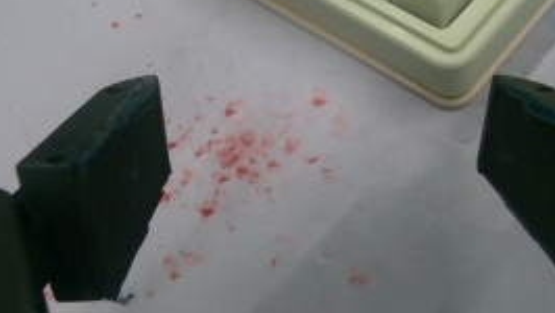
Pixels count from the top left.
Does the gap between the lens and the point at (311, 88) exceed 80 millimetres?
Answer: Yes
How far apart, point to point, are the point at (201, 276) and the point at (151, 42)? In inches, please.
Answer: 4.0
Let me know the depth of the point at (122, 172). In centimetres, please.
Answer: 8.7
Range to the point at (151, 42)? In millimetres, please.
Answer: 190
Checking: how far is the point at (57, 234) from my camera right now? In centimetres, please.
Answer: 7.6
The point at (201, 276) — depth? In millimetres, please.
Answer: 138
